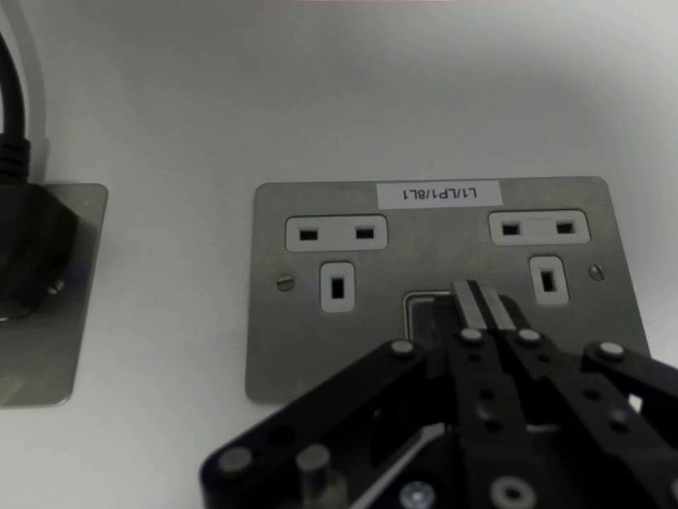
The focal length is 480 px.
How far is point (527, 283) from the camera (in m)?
0.186
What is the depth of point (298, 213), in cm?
19.5
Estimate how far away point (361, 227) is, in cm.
19.3
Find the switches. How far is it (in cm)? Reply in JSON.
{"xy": [420, 319], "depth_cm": 18.0}
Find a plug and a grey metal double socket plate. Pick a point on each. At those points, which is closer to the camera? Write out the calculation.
Plug: pixel (0, 248), depth ≈ 16.0 cm
Grey metal double socket plate: pixel (441, 244), depth ≈ 19.1 cm
Depths: 16.0 < 19.1
Answer: plug
